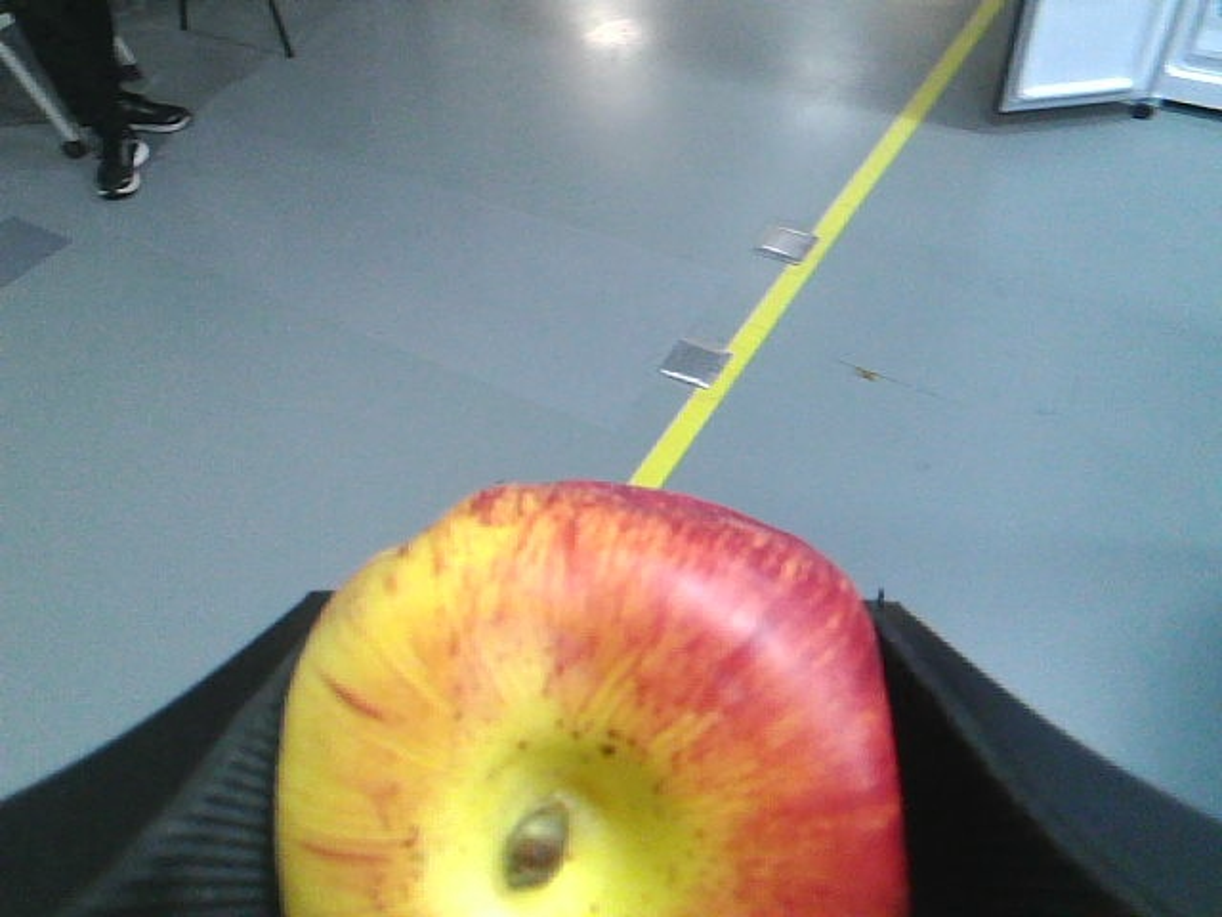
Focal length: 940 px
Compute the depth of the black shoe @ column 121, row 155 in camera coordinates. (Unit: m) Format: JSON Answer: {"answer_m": 2.469}
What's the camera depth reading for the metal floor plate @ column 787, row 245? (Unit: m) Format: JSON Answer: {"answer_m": 2.118}
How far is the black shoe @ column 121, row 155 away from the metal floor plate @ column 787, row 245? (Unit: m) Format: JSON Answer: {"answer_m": 1.727}
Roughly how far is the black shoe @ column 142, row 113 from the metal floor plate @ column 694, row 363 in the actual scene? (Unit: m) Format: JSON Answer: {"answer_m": 1.835}
